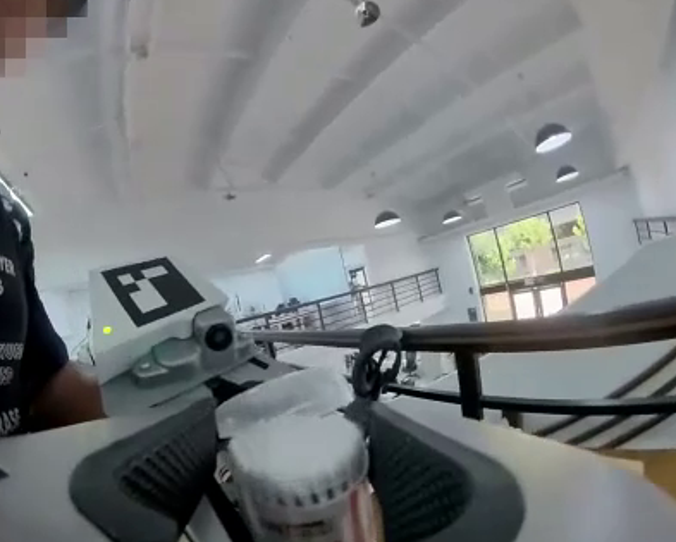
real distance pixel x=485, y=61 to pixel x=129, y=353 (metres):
4.61
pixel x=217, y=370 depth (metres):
0.15
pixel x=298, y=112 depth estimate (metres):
3.41
